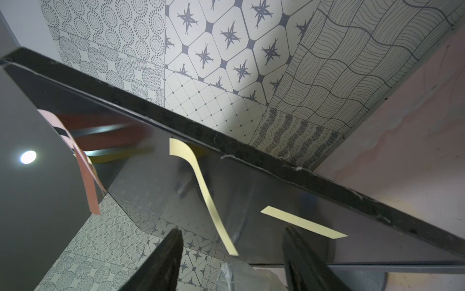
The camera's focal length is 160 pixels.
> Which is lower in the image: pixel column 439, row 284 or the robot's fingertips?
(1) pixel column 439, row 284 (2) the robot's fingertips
1
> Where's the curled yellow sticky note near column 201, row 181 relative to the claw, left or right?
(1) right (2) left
2
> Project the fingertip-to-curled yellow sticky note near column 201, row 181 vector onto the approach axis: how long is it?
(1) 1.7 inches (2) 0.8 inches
1
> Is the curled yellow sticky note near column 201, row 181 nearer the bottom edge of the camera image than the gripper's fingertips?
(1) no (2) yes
1
